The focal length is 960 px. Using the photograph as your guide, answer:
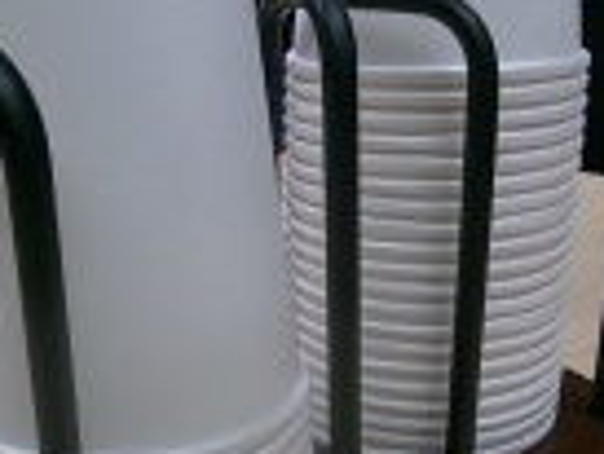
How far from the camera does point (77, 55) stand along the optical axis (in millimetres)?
148

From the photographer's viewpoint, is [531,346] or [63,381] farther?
[531,346]

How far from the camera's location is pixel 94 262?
155 mm

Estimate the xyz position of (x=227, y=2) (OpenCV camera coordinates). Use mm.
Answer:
(-13, -37, 160)

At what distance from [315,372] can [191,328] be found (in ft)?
0.302

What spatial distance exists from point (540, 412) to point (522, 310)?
0.107 feet

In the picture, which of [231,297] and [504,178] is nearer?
[231,297]

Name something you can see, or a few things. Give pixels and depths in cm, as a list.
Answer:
- stacks (134, 279): 15.6 cm

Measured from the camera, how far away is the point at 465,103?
216 mm

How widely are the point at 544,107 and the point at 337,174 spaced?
0.223 ft

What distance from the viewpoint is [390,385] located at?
0.237 meters

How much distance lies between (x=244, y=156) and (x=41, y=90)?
0.120ft

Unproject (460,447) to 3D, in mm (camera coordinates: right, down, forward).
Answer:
(36, 51, 222)

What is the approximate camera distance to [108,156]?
0.497 ft

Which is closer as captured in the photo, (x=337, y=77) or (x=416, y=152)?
(x=337, y=77)

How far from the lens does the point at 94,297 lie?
0.510 feet

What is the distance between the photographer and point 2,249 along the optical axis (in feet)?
0.511

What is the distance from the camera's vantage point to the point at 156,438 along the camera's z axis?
0.530 feet
